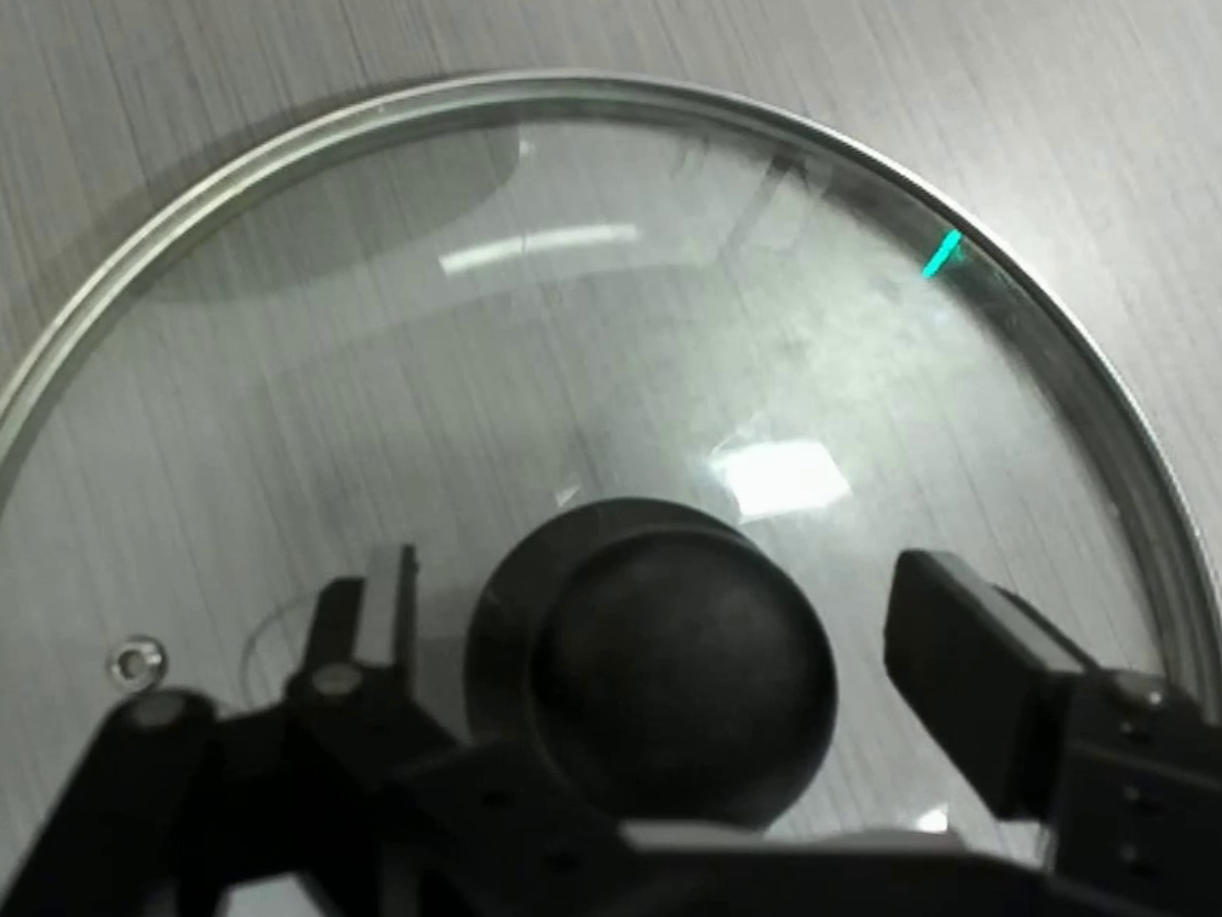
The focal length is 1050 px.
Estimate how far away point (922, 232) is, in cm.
23.0
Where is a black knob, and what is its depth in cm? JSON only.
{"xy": [648, 666], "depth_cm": 15.1}
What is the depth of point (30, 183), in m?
0.219
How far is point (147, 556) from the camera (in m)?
0.207
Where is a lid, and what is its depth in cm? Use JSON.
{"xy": [553, 290], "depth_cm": 22.4}
